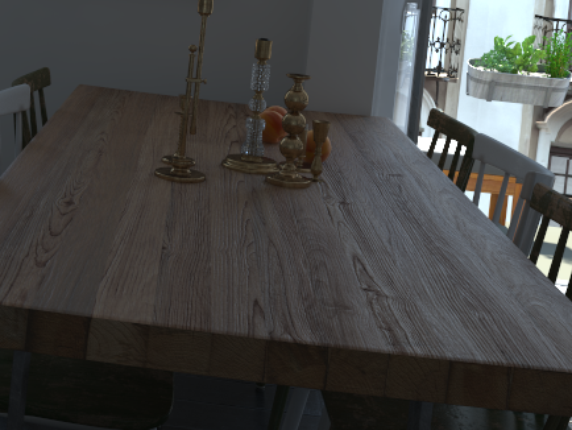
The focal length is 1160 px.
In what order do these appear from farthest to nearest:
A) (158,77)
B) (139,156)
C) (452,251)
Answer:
(158,77) → (139,156) → (452,251)

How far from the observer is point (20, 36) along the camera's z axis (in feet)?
12.8

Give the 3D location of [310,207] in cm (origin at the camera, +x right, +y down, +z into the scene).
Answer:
(5, -2, 247)

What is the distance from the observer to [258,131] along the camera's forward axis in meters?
2.76

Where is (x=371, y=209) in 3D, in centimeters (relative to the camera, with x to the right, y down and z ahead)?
(18, -2, 252)

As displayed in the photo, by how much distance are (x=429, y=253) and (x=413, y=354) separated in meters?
0.55

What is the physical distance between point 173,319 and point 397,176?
1323 mm

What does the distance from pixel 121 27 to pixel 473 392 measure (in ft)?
8.29

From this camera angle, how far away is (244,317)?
5.69ft

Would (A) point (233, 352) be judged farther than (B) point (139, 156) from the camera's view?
No

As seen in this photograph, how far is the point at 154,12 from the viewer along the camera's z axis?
3925mm

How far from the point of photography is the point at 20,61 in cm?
393

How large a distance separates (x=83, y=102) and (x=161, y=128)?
0.37 meters

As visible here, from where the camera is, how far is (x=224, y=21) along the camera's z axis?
3.95 m

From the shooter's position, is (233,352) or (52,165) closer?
(233,352)

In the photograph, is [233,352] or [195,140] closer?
[233,352]

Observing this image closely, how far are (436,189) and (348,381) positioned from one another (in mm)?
1182

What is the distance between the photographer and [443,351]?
1.71 m

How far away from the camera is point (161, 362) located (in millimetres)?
1662

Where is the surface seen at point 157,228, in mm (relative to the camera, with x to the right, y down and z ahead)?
(-232, 26, 2139)

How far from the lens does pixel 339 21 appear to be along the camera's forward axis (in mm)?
3776

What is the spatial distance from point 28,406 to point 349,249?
2.05 ft

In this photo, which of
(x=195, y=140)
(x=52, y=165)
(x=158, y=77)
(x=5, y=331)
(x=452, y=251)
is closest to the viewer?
(x=5, y=331)
